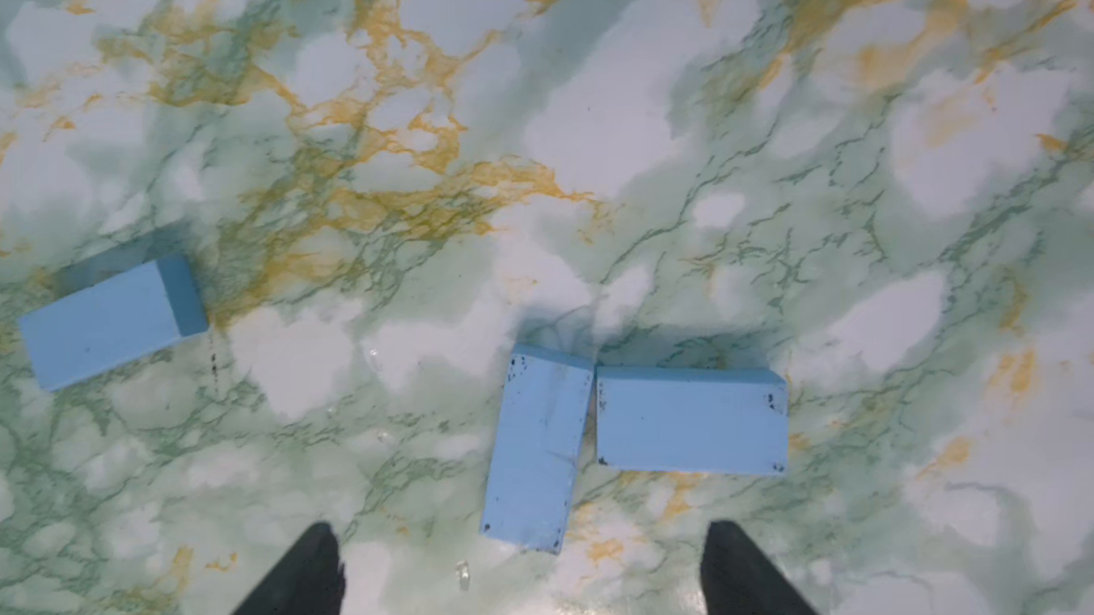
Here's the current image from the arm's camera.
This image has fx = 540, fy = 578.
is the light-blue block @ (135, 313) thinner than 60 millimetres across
Yep
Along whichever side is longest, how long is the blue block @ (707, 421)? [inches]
I make the blue block @ (707, 421) about 2.4 inches.
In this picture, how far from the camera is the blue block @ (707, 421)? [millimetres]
That's 176 millimetres.
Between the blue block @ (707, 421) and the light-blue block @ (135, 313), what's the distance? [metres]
Looks like 0.201 metres.
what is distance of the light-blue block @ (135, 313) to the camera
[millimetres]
The light-blue block @ (135, 313) sits about 194 millimetres away.
